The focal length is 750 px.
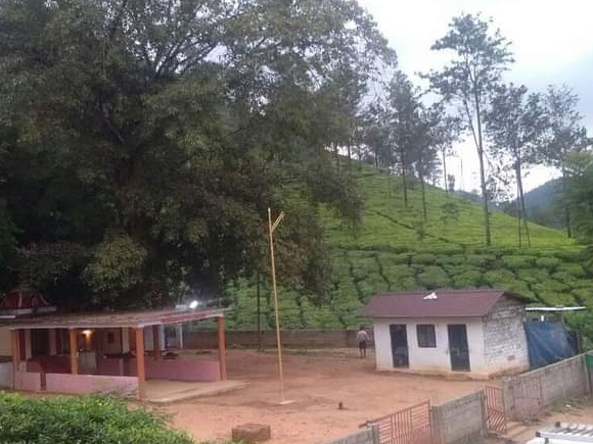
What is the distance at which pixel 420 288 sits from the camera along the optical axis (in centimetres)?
4271

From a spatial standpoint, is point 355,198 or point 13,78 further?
point 355,198

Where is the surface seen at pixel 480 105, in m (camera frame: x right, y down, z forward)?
(11.39, -7.27, 47.51)

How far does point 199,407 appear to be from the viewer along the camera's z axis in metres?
19.7

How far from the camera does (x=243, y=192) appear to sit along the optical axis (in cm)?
2588

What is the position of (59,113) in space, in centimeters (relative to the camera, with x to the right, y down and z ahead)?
(-763, -350, 2361)

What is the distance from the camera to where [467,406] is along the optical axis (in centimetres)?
1548

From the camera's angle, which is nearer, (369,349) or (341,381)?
(341,381)

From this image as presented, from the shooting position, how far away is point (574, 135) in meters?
60.9

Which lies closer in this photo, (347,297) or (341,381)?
(341,381)

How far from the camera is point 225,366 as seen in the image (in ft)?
84.6

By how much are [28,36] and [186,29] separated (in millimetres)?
5096

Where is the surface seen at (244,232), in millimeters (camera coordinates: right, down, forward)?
(-1695, 332, 24334)

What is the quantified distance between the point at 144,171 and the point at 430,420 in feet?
48.8

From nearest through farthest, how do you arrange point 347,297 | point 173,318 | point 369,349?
1. point 173,318
2. point 369,349
3. point 347,297

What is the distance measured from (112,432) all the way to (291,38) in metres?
16.4

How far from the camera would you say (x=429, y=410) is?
569 inches

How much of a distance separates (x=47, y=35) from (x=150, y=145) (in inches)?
202

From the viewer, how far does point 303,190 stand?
2729 centimetres

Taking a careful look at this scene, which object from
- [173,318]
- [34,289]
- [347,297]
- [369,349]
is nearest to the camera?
[173,318]

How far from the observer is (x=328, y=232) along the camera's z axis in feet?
188

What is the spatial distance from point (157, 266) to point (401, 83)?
38516 mm

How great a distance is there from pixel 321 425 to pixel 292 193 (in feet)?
44.6
